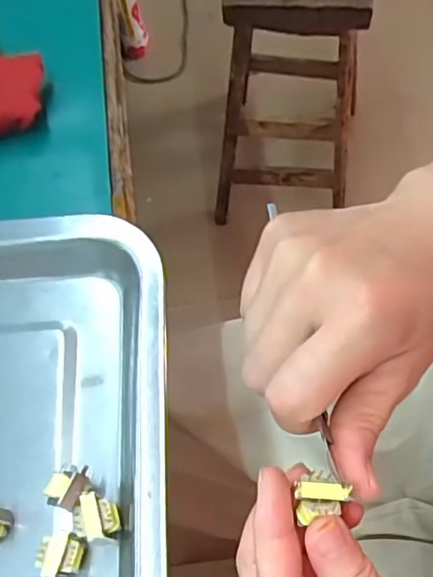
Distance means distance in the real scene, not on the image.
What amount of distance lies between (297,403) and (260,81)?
1180 millimetres

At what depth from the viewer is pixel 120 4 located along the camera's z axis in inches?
51.78

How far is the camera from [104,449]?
254 millimetres

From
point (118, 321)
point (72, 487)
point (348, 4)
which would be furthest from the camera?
point (348, 4)

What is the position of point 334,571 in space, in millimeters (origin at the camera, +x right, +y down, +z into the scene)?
(42, 100, 179)

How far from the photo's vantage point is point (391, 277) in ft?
0.640

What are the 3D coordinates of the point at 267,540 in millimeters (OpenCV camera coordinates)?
(18, 89, 181)

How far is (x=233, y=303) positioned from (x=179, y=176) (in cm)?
31.1

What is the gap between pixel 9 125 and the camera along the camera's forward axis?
350mm

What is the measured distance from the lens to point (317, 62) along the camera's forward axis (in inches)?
48.73

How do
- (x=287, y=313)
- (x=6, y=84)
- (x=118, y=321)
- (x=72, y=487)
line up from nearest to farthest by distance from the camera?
(x=287, y=313)
(x=72, y=487)
(x=118, y=321)
(x=6, y=84)

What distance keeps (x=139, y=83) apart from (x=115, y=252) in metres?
1.204

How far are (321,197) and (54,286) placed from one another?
2.994 feet

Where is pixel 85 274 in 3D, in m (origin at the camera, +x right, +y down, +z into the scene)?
(-0.066, -0.004, 0.300)

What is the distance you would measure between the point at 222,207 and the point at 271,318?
973mm

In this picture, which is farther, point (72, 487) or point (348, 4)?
point (348, 4)

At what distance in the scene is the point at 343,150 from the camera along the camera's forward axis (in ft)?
3.395

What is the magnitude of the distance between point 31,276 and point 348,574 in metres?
0.215

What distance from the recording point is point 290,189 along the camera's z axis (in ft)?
3.740

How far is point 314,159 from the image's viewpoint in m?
1.092

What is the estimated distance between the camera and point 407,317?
191 millimetres

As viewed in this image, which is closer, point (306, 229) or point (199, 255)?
point (306, 229)

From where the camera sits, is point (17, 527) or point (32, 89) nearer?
point (17, 527)
